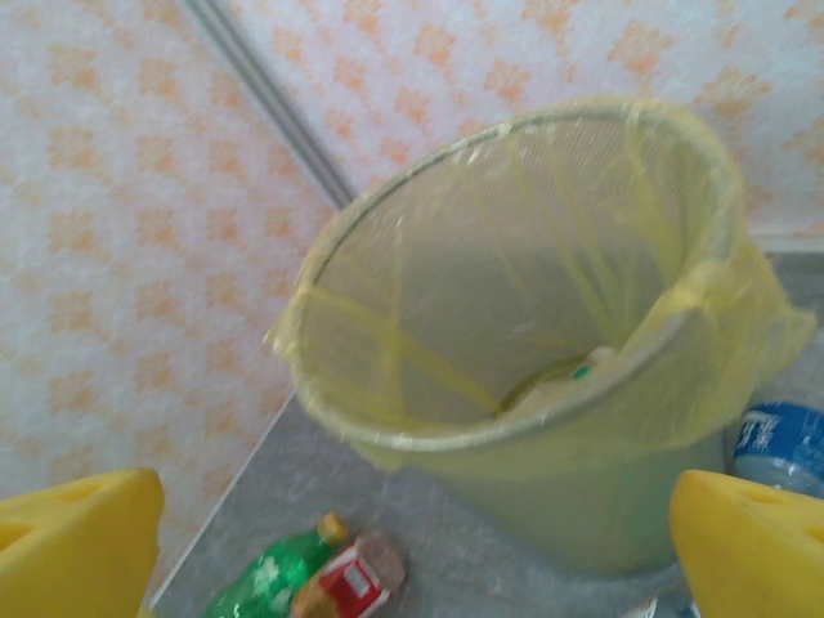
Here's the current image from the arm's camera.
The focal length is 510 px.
1. Is the gripper more to the left than the bin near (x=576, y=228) is? Answer yes or no.
Yes.
2. How much farther forward along the gripper's axis is the bin than the fingertips? [inches] A rough figure will do.
13 in.
